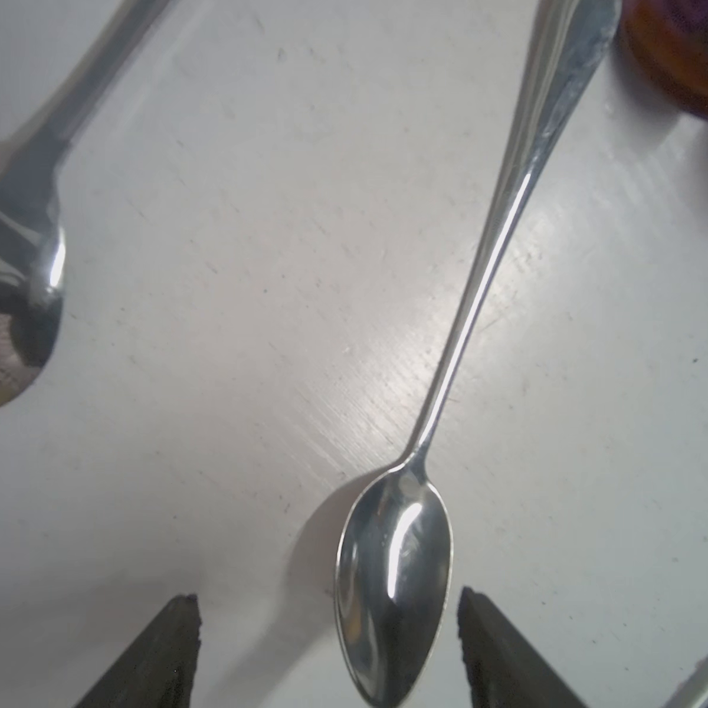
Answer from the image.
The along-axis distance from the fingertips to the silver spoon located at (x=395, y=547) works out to 1.5 centimeters.
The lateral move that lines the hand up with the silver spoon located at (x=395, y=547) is 2.3 centimeters to the right.
